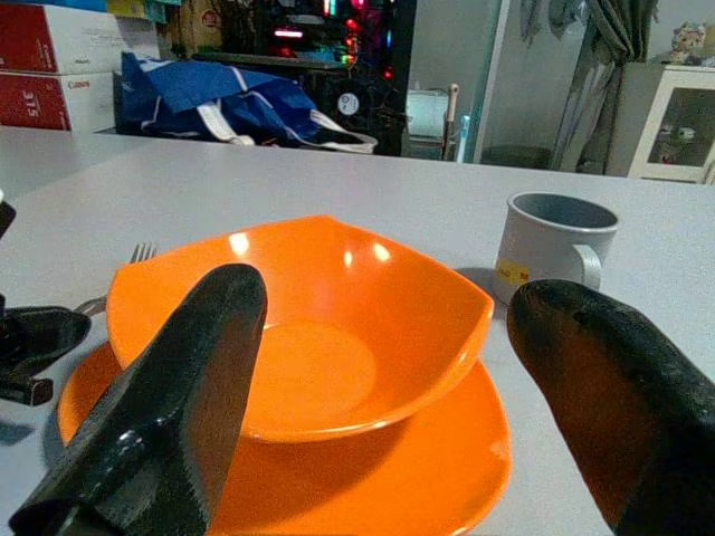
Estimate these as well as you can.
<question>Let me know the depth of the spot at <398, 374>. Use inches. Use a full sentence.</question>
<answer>The distance from the camera to the spot at <398, 374> is 10.0 inches.</answer>
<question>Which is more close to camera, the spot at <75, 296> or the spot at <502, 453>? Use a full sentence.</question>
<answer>Of the spot at <75, 296> and the spot at <502, 453>, nearest the camera position is the spot at <502, 453>.</answer>
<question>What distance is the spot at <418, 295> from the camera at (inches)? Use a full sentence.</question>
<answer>Looking through the camera, the spot at <418, 295> is about 10.8 inches away.</answer>
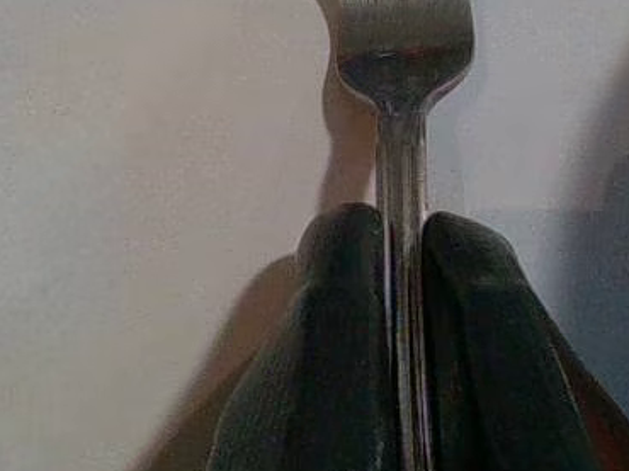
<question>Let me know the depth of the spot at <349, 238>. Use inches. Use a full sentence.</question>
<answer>The distance from the camera to the spot at <349, 238> is 3.4 inches.</answer>
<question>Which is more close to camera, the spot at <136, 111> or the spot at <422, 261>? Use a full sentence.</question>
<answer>Of the spot at <136, 111> and the spot at <422, 261>, nearest the camera position is the spot at <422, 261>.</answer>
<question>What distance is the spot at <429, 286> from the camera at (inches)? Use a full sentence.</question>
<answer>Looking through the camera, the spot at <429, 286> is about 3.3 inches away.</answer>
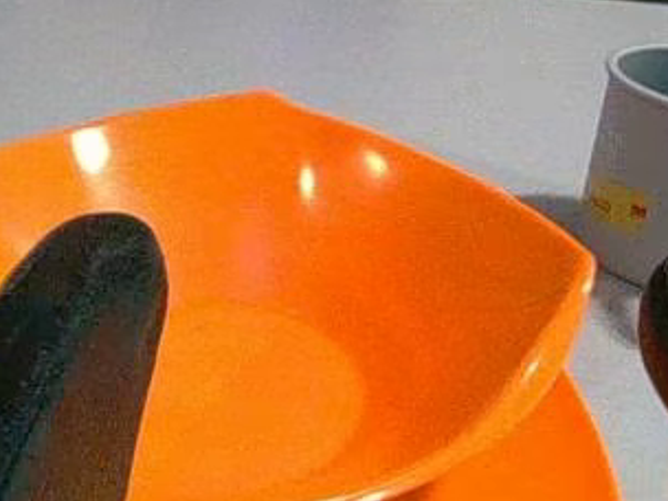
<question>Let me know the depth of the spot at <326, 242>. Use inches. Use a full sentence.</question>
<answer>The distance from the camera to the spot at <326, 242> is 11.6 inches.</answer>
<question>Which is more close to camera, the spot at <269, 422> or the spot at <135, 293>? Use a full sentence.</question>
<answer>Of the spot at <269, 422> and the spot at <135, 293>, nearest the camera position is the spot at <135, 293>.</answer>
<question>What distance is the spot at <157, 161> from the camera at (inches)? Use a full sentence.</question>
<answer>Looking through the camera, the spot at <157, 161> is about 12.0 inches away.</answer>
